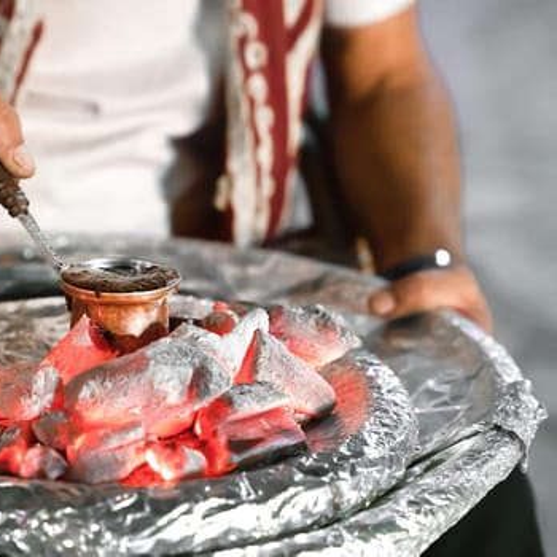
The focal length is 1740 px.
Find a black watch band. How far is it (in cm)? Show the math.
Location: (417, 264)
Opposite edges: (381, 276), (451, 255)
Span in pixels = √((451 - 381)² + (276 - 255)²) = 73 px
Real span ≈ 5.6 cm
Depth = focal length × real span / span in pixels = 1740 × 5.6 / 73 = 133.5 cm
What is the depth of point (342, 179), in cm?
154.8
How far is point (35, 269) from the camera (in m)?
1.332
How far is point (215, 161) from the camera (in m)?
1.537
